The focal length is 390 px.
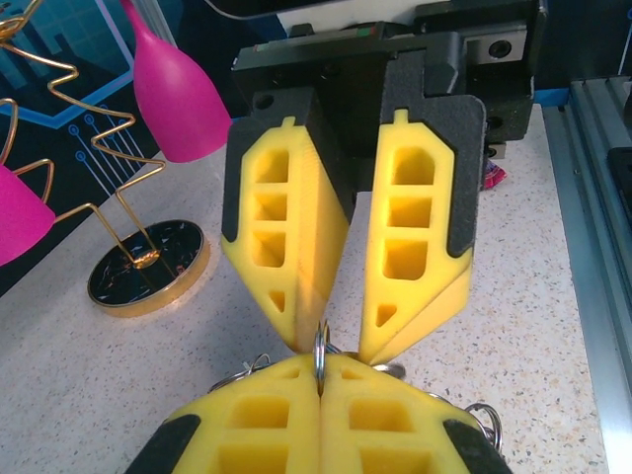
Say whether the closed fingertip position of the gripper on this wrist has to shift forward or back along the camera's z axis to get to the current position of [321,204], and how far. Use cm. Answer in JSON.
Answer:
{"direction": "forward", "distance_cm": 2.8}

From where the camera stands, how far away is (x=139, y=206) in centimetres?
64.2

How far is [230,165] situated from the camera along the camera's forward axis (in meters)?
0.115

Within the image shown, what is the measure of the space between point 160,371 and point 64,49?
56.0cm

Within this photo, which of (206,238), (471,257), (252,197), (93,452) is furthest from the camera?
(206,238)

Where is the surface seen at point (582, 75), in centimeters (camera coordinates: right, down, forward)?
(41.3, -25.0, 59.0)

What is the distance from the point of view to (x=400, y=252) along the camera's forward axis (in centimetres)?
9.9

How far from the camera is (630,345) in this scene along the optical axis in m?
0.291

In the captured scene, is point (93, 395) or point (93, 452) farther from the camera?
point (93, 395)

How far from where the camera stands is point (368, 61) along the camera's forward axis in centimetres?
11.0

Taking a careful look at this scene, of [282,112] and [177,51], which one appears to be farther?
[177,51]

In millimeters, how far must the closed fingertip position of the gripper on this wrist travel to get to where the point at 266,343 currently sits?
291

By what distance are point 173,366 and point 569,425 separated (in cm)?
33.5

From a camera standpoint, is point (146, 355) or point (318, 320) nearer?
point (318, 320)

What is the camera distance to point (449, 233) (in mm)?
91

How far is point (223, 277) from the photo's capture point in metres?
0.456

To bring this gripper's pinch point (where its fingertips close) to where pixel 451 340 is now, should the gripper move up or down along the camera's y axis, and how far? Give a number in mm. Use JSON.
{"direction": "down", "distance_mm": 54}

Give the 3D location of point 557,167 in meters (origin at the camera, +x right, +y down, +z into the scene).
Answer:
(0.299, -0.085, 0.471)

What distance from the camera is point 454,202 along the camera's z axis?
92 mm

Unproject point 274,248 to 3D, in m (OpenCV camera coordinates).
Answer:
(-0.012, 0.004, 0.114)

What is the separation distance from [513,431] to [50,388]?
432 millimetres

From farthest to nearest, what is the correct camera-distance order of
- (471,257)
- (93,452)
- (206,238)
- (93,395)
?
(206,238) > (93,395) > (93,452) > (471,257)

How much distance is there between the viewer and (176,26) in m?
0.746

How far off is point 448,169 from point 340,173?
0.055 m

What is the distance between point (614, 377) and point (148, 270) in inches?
18.43

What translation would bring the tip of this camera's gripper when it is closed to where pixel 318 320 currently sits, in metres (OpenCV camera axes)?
(0.000, -0.008, 0.026)

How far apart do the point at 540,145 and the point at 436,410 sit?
1.748 ft
